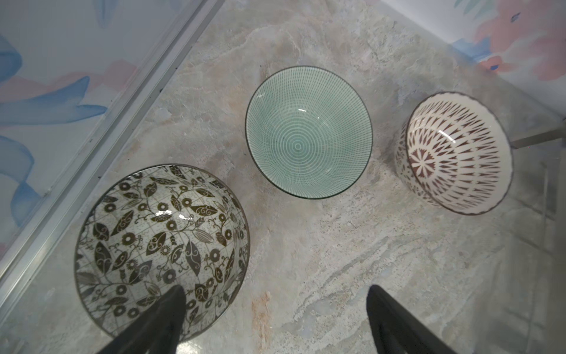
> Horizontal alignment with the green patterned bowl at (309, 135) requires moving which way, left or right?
Right.
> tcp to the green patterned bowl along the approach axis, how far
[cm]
15.3 cm.
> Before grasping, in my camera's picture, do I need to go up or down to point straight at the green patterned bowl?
Up.
